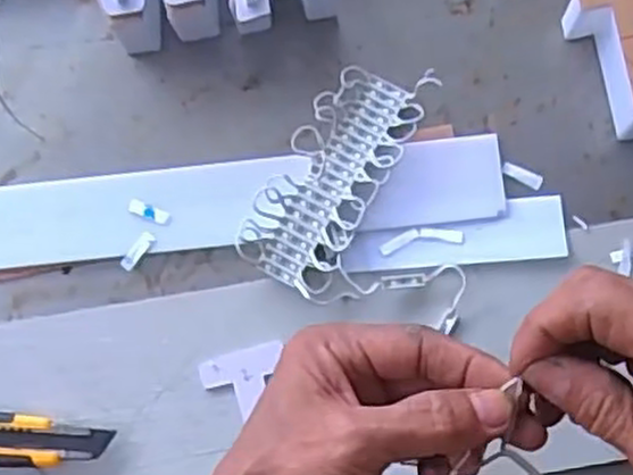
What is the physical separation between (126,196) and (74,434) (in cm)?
14.2

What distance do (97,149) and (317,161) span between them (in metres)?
0.138

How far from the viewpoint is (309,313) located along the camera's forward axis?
0.503 m

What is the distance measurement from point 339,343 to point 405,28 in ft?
0.881

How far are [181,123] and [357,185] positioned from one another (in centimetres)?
12.0

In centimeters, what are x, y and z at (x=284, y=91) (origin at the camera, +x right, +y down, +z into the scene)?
(-1.9, -8.9, 54.0)

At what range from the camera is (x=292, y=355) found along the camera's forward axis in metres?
0.332

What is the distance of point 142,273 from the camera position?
1.694 feet

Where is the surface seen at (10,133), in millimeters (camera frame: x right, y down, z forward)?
(-185, -62, 542)

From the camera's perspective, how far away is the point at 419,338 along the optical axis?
1.094 ft

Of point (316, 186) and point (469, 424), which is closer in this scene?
point (469, 424)

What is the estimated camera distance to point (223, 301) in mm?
505

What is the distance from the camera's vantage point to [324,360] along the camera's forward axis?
0.329 m

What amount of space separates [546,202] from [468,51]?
0.348 ft

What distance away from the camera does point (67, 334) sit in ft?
1.673

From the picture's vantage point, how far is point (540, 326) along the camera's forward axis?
0.301 m

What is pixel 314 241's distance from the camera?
498 millimetres

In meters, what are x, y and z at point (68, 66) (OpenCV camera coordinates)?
(-0.151, -0.103, 0.547)

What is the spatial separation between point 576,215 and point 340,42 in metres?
0.179

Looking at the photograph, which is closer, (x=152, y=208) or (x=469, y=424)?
(x=469, y=424)

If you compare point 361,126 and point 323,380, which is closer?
point 323,380
